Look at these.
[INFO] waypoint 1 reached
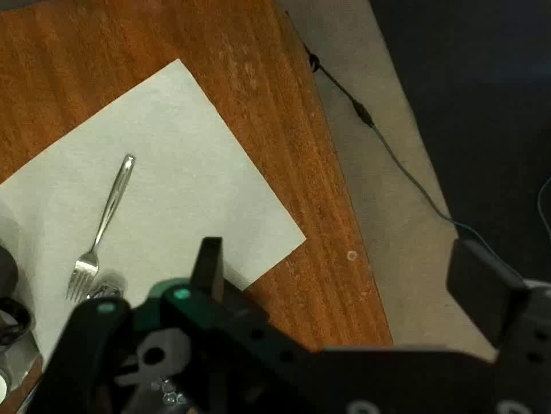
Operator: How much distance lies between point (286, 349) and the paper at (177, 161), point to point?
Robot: 44.7 cm
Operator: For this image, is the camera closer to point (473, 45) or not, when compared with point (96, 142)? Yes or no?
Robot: no
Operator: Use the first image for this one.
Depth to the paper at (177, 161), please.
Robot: 50.8 cm
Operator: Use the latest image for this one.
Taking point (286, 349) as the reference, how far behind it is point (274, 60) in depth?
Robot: 44.4 cm
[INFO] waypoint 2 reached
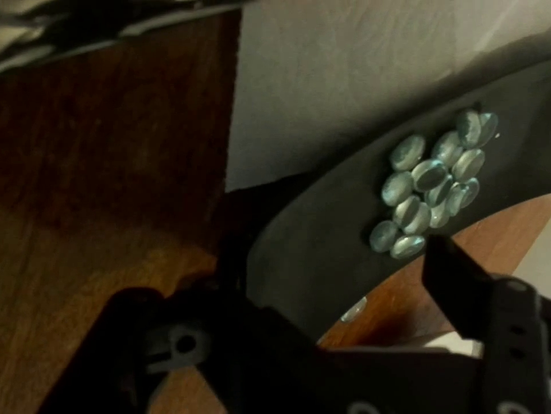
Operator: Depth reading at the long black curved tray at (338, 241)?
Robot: 19.3 cm
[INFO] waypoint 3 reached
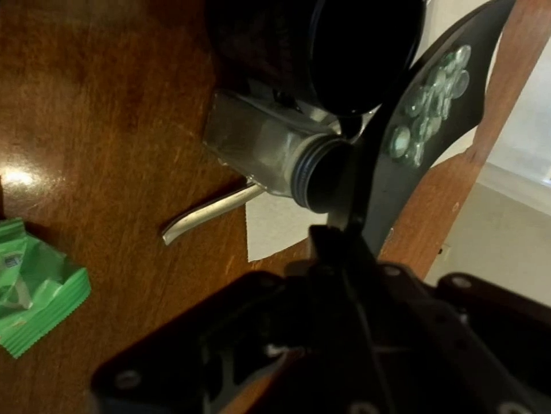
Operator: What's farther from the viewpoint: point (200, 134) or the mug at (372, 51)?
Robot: point (200, 134)
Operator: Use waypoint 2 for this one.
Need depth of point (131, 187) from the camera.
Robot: 13.2 cm
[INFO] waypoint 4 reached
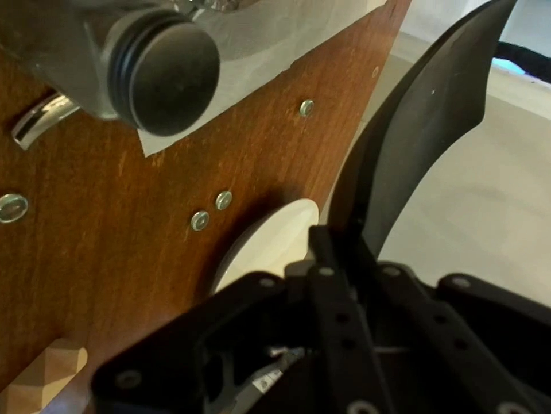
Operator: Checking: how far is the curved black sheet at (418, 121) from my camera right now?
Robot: 17.3 cm
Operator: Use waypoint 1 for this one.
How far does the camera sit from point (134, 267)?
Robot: 50.7 cm
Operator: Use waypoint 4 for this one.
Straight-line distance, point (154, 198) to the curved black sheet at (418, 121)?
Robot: 22.6 cm
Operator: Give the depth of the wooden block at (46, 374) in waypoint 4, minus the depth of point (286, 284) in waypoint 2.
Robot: 13.0 cm
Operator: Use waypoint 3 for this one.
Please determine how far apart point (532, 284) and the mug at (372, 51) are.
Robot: 182.7 cm
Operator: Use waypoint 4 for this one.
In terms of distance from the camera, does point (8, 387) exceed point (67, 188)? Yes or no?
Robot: yes
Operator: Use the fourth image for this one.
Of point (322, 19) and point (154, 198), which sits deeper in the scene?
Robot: point (322, 19)
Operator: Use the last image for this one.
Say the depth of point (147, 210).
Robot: 33.6 cm
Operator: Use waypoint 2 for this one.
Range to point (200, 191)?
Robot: 14.9 cm
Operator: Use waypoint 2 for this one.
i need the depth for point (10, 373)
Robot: 14.0 cm
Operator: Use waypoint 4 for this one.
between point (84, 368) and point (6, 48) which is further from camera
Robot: point (84, 368)
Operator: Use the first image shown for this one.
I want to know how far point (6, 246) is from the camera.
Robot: 46.4 cm
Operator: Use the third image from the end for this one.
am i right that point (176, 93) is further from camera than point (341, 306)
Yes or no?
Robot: no
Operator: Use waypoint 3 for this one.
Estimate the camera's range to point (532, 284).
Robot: 173.8 cm
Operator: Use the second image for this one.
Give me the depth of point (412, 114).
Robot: 18.2 cm
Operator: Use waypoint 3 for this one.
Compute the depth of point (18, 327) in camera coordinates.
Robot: 24.3 cm
